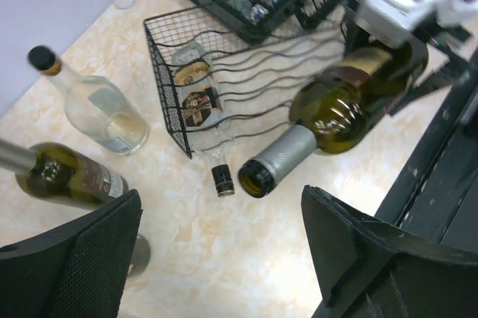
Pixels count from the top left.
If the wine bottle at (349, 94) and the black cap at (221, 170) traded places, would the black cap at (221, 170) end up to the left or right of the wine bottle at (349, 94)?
right
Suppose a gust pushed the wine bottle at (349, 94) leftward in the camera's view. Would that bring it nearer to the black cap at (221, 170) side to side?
yes
